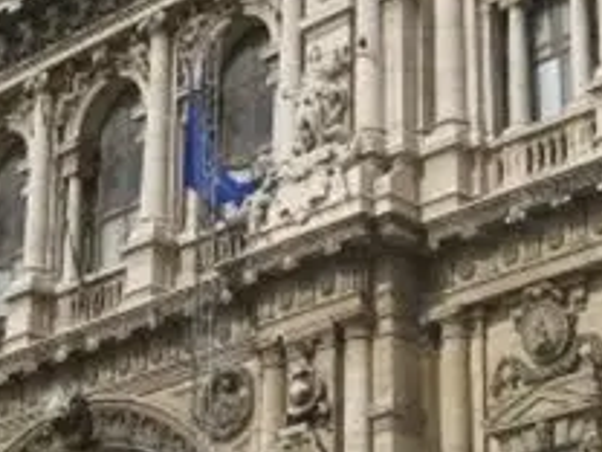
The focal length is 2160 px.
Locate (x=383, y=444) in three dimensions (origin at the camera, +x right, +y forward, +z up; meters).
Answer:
(0.89, 23.48, -2.38)

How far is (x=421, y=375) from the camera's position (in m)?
24.1

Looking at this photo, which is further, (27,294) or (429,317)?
(27,294)

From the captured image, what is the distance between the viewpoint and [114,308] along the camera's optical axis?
1088 inches

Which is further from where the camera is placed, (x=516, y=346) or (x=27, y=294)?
(x=27, y=294)

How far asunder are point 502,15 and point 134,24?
600 cm

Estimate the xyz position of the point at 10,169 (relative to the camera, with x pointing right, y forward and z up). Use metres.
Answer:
(-4.23, 31.20, 0.82)

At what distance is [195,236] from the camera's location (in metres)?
27.2

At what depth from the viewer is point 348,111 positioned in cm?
2550

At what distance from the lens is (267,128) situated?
27.4 meters

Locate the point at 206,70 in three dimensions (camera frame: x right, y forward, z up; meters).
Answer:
(-1.23, 28.10, 2.02)

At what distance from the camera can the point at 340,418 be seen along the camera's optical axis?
23962 mm

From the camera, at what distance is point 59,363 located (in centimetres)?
2778

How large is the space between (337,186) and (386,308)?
1.63 meters

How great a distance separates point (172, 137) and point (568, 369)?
24.9ft

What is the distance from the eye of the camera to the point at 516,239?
23.6 m

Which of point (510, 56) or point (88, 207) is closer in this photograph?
point (510, 56)

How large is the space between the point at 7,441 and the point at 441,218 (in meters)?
7.40

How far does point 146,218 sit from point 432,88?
14.8ft

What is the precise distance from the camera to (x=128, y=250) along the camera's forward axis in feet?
91.0

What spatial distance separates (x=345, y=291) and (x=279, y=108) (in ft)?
10.5
